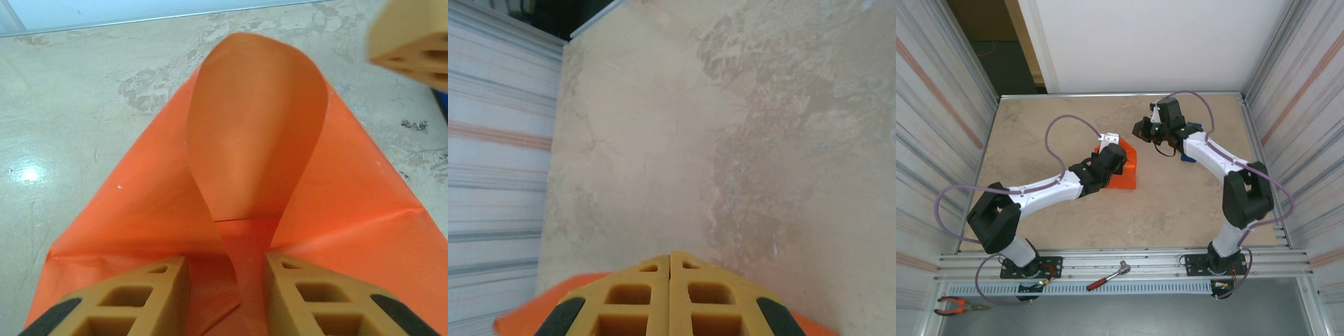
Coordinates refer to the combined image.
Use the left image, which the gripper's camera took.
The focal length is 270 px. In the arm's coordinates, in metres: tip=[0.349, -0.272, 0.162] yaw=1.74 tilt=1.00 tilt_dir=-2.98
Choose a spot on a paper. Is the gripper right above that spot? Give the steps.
Paper: at (140, 203)
Where the gripper would land: (223, 265)
Gap right in the image ~ -0.026 m
Gap up in the image ~ 0.013 m
Image right, in the arm's axes = (cos(yaw), sin(yaw)) = (cos(1.74), sin(1.74)) = (-0.168, 0.986)
Image up, in the arm's axes = (-sin(yaw), cos(yaw)) = (-0.986, -0.168)
Move = gap right * image right + gap up * image up = -0.026 * (-0.168, 0.986) + 0.013 * (-0.986, -0.168) = (-0.008, -0.028) m
New position = tip + move = (0.349, -0.272) + (-0.008, -0.028) = (0.341, -0.300) m
Length of the move = sqrt((-0.008)**2 + (-0.028)**2) = 0.029 m
Lined up (within 0.02 m)? 0.029 >= 0.02, so no
